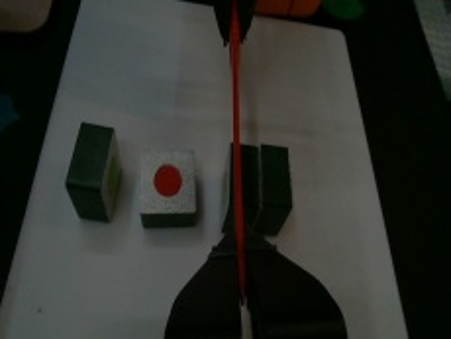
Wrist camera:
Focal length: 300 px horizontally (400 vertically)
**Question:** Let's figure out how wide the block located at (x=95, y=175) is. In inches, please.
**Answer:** Roughly 1.3 inches

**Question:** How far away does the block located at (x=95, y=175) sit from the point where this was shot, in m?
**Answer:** Roughly 0.170 metres

